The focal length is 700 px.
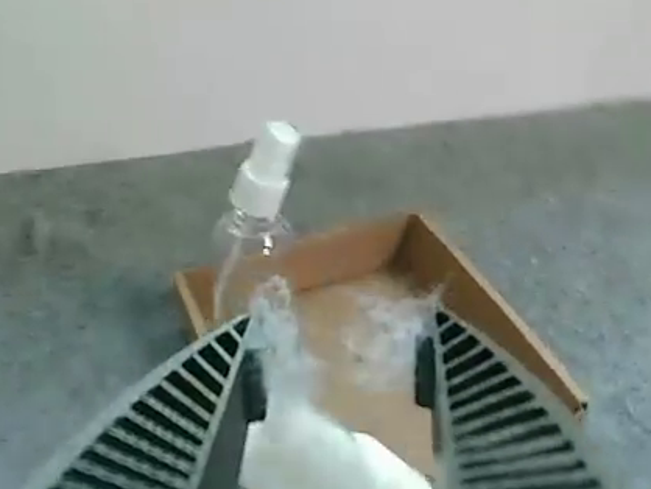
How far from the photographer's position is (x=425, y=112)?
0.570m

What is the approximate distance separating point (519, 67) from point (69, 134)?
1.153ft

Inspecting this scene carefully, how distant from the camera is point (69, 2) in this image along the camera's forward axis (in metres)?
0.428

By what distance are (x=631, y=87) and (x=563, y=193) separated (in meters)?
0.185

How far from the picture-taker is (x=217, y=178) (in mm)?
491

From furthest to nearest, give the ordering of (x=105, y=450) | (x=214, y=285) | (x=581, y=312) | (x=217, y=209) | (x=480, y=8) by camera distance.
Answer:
(x=480, y=8) > (x=217, y=209) > (x=581, y=312) > (x=214, y=285) > (x=105, y=450)

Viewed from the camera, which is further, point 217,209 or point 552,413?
point 217,209

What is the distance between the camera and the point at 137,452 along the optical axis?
3.77 inches

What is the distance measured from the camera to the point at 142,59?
1.531 feet

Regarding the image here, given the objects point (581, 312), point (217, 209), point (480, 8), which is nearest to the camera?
point (581, 312)

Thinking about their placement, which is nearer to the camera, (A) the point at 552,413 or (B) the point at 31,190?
(A) the point at 552,413

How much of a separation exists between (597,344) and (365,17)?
0.880 ft

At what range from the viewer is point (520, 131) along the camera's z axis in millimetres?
558

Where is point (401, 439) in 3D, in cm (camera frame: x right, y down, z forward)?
(3.7, 9.5, 34.7)

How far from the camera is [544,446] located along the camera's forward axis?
9.2 centimetres

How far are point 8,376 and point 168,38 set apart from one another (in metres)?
0.236

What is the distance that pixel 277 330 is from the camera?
12.6 cm

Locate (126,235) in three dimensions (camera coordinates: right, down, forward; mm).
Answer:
(-126, -5, 443)

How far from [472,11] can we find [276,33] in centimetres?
15.0

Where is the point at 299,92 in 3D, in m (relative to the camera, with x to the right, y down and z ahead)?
(-0.019, -0.114, 0.521)

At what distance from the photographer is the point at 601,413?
0.366m

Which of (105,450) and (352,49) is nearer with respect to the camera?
(105,450)

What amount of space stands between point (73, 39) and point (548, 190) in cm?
33.8
